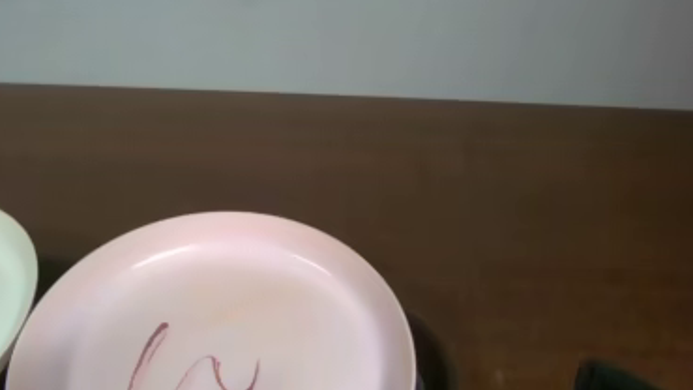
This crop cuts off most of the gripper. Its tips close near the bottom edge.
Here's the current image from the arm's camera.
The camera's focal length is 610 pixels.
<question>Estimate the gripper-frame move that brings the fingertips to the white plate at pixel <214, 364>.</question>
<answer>0.029 m left, 0.139 m down, 0.154 m forward</answer>
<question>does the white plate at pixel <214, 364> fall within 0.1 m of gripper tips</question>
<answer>no</answer>
